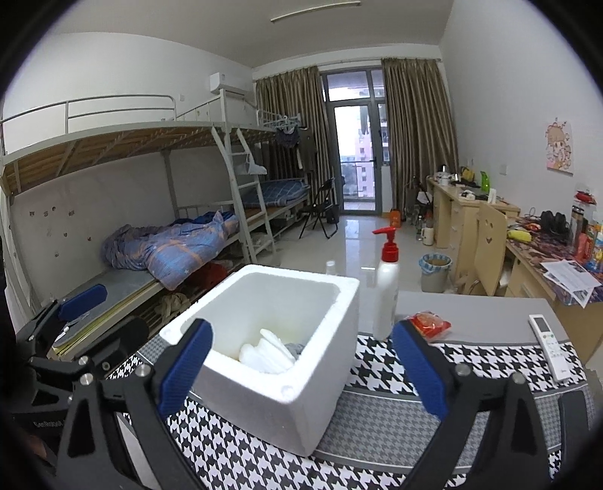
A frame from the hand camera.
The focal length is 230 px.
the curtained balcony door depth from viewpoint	3.7 m.
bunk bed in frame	Yes.
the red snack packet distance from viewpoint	0.4 m.
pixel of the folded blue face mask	Not found.
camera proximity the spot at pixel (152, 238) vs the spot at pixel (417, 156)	The spot at pixel (152, 238).
